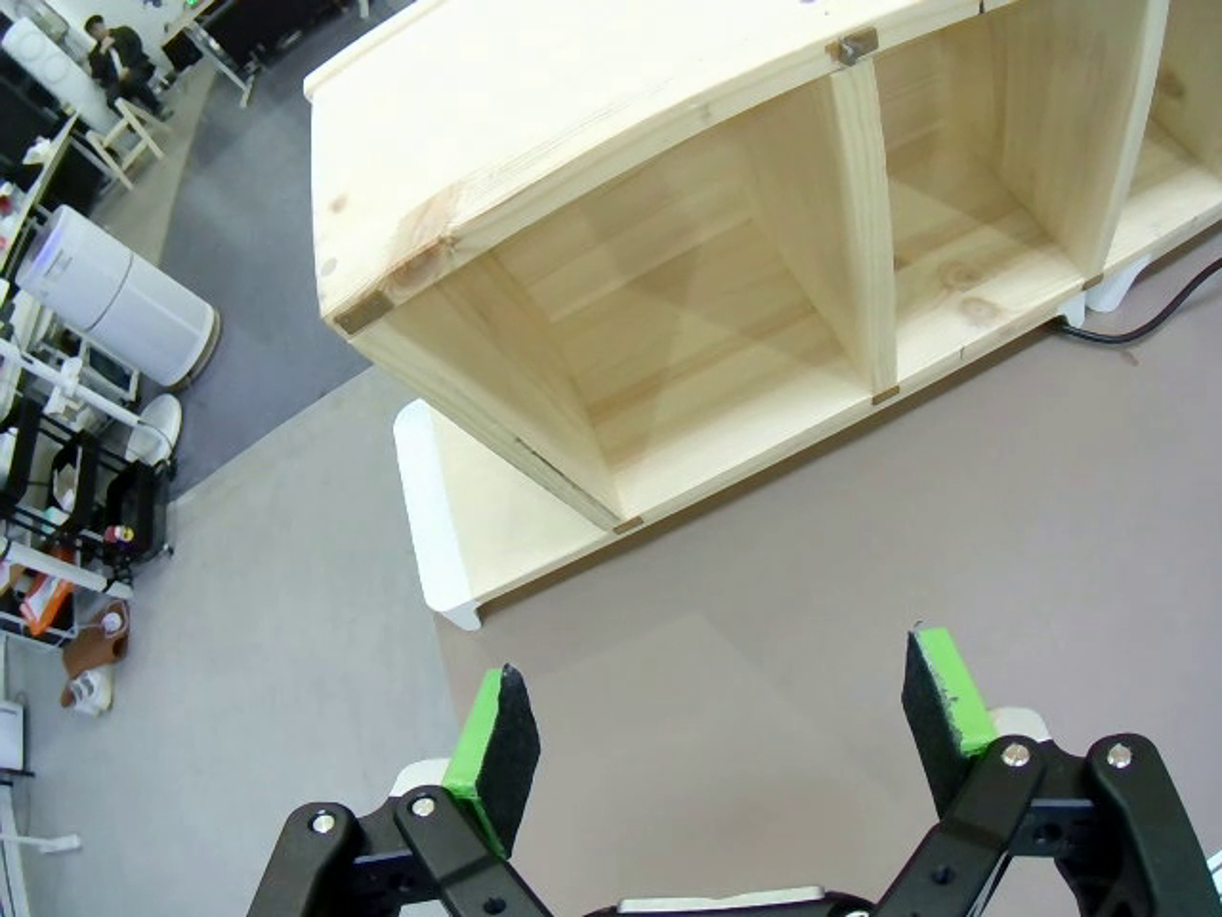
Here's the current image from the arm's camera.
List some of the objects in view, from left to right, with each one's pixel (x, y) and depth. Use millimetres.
white shoe: [92, 690]; 1808 mm
wooden stool: [134, 119]; 3352 mm
white air purifier: [153, 323]; 1973 mm
wooden shelf: [482, 528]; 509 mm
wooden shelf: [713, 362]; 467 mm
wooden shelf: [972, 264]; 420 mm

